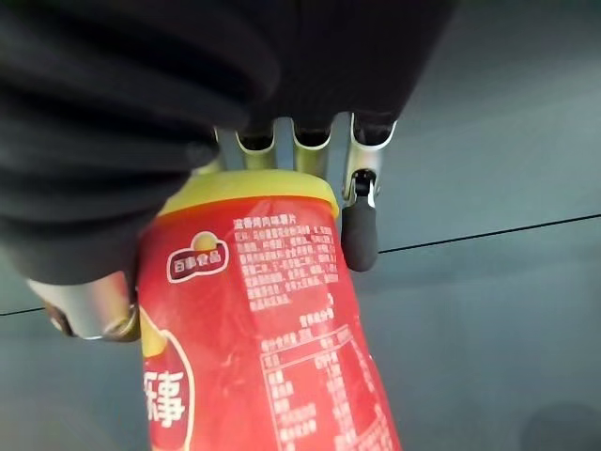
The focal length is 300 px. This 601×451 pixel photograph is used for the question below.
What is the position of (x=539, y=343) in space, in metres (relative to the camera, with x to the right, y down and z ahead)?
(0.231, 0.094, 0.270)

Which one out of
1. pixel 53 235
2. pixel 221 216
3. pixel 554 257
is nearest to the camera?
pixel 53 235

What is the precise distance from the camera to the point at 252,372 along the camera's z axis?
77 millimetres

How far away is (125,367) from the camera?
30.8 centimetres

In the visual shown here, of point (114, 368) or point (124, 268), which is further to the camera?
point (114, 368)

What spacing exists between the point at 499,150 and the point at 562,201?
0.254 ft

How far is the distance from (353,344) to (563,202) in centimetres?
32.8

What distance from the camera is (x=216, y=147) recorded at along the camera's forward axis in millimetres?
70

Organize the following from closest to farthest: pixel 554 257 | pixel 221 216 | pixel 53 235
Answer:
pixel 53 235, pixel 221 216, pixel 554 257

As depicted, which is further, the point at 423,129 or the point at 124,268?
the point at 423,129

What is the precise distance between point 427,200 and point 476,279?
0.293 ft

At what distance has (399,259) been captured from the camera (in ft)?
0.98

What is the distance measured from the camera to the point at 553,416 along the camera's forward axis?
256 mm

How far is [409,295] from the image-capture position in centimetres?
29.1

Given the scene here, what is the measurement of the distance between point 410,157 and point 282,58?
295 millimetres

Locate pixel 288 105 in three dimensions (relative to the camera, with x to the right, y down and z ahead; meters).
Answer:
(0.001, -0.037, 0.082)

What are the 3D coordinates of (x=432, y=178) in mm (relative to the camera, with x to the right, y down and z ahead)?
(154, -65, 312)

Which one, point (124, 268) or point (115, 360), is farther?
point (115, 360)

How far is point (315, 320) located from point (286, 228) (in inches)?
1.14

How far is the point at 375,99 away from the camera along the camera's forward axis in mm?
83

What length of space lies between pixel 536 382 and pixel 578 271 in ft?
0.37

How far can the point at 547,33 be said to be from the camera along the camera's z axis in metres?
0.32

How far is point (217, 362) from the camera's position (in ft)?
0.26
